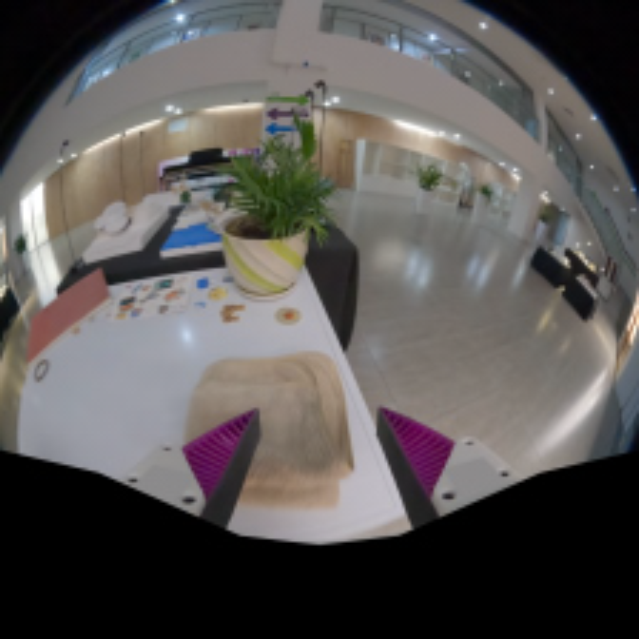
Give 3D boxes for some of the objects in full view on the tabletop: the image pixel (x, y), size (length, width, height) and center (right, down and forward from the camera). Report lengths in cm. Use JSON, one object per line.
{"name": "beige towel", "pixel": [303, 452], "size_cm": [21.6, 21.0, 2.7], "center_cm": [-7.0, 13.7, 29.8]}

